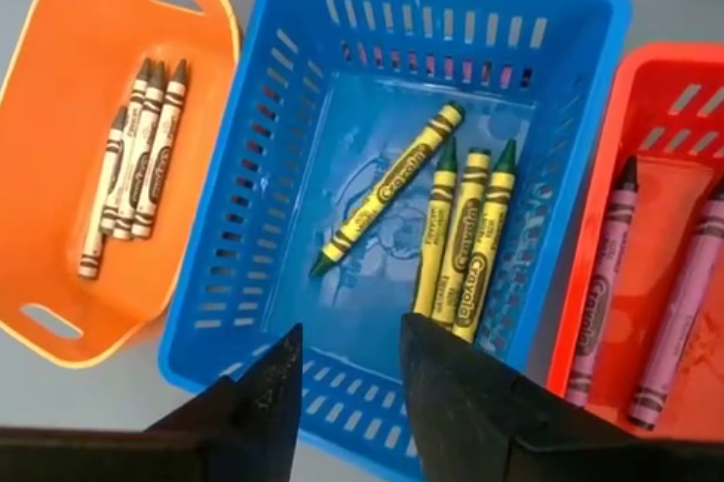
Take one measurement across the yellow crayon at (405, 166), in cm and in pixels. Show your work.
True span ≈ 9.0 cm
Endpoints: (311, 275), (459, 105)
Apparent span = √((459 − 311)² + (275 − 105)²) = 225 px
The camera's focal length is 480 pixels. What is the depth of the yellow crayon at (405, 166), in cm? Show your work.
Depth = focal length × true span ÷ apparent span = 480 × 9.0 ÷ 225 = 19.2 cm
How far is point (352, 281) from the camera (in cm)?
20.4
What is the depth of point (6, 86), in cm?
20.2
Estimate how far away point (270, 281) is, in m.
0.215
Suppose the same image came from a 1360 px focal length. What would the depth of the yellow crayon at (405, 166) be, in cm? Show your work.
Depth = focal length × true span ÷ apparent span = 1360 × 9.0 ÷ 225 = 54.4 cm
